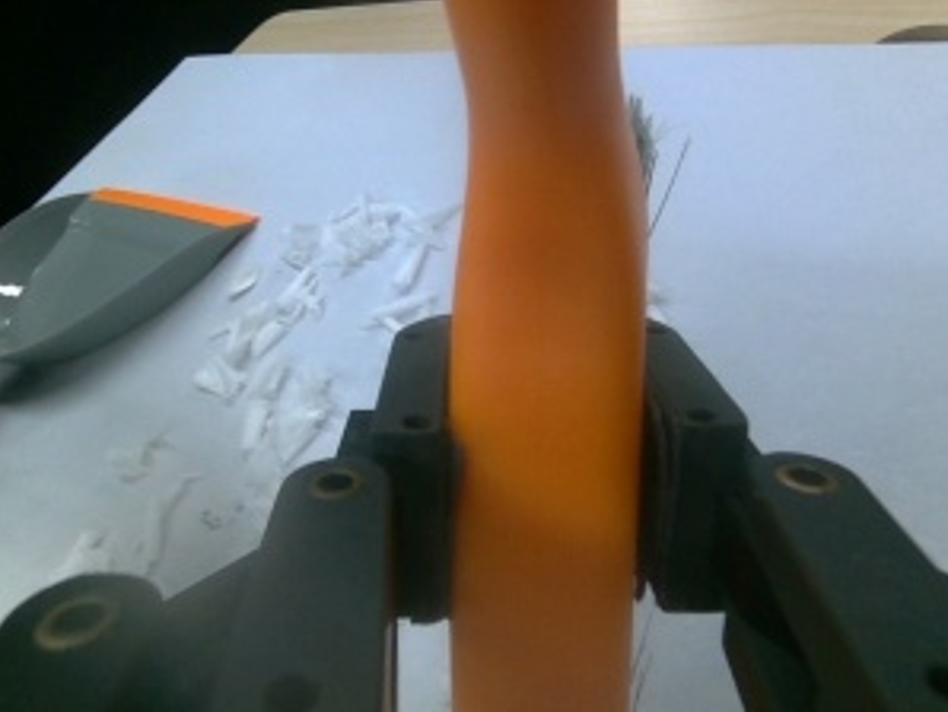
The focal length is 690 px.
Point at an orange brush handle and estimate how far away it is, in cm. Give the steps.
Pixel: (548, 290)
Edges: (452, 332), (639, 326)
Apparent size = √((639 − 452)² + (332 − 326)²) = 187 px
Real size ≈ 2.3 cm
Depth = focal length × real size ÷ apparent size = 690 × 2.3 ÷ 187 = 8.5 cm
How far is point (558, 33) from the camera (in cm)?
7.7
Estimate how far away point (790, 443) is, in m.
0.207
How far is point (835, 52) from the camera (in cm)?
30.6
